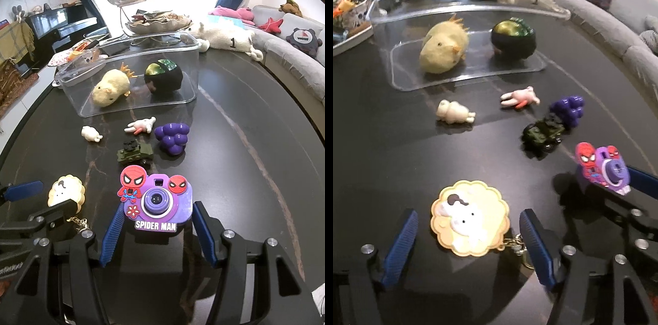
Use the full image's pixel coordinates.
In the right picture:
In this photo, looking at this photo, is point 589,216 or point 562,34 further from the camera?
point 562,34

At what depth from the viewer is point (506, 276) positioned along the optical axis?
124 millimetres

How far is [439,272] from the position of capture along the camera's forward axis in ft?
0.38

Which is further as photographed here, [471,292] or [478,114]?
[478,114]

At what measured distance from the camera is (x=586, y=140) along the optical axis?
0.20 m

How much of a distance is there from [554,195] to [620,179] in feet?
0.20

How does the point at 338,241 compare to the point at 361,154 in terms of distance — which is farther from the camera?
the point at 361,154

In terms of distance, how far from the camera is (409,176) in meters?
0.14

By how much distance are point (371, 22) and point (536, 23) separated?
15.46 inches

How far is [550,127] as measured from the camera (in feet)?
0.52

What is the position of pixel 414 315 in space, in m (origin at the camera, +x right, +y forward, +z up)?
(-0.054, 0.096, -0.114)

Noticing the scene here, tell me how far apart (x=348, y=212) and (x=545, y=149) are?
0.18 meters

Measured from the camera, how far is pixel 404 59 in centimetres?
21.5

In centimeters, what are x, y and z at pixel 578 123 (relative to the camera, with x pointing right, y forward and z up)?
(9.1, 19.1, 4.1)

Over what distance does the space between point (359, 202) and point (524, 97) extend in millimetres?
189

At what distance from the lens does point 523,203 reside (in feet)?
0.50

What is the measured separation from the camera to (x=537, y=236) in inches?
3.55
